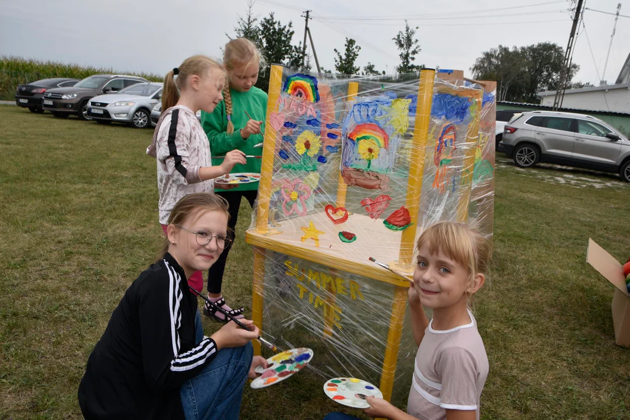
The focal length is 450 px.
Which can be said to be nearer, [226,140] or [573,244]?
[226,140]

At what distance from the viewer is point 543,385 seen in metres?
2.25

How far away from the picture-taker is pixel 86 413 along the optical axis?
4.11 ft

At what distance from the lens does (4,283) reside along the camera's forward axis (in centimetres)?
275

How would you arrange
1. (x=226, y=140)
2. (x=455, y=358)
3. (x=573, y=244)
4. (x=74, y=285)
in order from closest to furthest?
1. (x=455, y=358)
2. (x=226, y=140)
3. (x=74, y=285)
4. (x=573, y=244)

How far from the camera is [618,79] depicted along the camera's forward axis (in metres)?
26.4

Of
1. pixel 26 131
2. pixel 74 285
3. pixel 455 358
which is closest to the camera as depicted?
pixel 455 358

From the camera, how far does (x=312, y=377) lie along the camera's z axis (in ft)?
6.95

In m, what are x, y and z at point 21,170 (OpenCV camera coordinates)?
(-3.64, -0.49, 5.54)

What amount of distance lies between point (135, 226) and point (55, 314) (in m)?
1.57

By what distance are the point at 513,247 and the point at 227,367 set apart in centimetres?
361

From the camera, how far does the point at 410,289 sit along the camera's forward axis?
1.58 meters

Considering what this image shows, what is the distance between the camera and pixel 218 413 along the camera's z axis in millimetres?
1407

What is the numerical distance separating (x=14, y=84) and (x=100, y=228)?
19554mm

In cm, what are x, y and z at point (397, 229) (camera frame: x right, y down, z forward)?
(30, 7, 163)

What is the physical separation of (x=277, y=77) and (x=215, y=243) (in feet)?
2.59

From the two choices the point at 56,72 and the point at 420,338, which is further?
the point at 56,72

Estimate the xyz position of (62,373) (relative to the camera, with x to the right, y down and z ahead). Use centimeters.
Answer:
(-113, 73, 200)

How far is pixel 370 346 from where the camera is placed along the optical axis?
184 centimetres

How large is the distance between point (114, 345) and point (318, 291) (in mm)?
882

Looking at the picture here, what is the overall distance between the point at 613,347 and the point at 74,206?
4504 mm

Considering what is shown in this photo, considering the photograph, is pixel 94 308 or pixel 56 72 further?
pixel 56 72

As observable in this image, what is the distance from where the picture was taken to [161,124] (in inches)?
75.7
